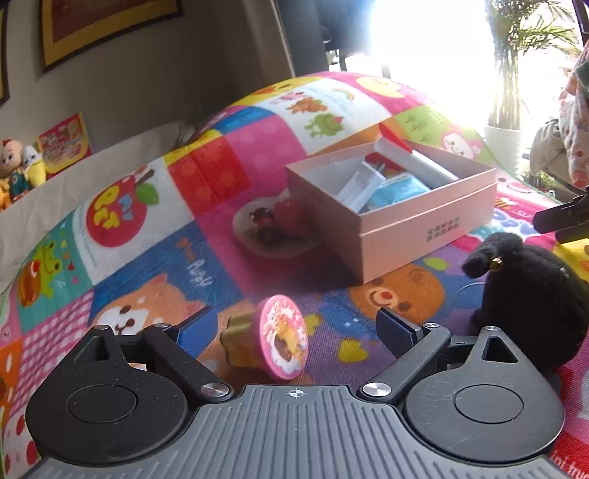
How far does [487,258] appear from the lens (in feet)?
0.376

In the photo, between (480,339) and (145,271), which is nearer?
(480,339)

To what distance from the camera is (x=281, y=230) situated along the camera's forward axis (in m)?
0.328

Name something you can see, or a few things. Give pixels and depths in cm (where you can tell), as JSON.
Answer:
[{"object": "toy cup", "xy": [272, 337]}, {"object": "black plush", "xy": [530, 294]}, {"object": "mat", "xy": [228, 155], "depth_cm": 39.0}, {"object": "small plate", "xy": [272, 228], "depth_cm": 32.9}]

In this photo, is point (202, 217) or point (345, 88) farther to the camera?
point (345, 88)

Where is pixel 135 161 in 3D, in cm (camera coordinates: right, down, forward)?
(-56.2, -28.7, 83.0)

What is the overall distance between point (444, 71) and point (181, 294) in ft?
8.241

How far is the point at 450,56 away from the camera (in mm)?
1598

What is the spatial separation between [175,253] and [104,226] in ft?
0.433

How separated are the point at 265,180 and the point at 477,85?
2.182 metres

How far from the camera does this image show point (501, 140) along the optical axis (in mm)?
1227

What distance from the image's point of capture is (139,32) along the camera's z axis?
0.791m

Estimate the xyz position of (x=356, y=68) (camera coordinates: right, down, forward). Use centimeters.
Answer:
(70.8, -199.3, 265.3)

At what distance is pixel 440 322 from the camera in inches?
7.16

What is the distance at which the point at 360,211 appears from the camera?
318 mm

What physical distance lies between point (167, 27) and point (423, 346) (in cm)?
137.6

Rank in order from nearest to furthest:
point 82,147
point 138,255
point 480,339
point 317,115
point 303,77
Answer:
point 480,339, point 138,255, point 317,115, point 303,77, point 82,147

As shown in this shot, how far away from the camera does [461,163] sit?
29.4 cm
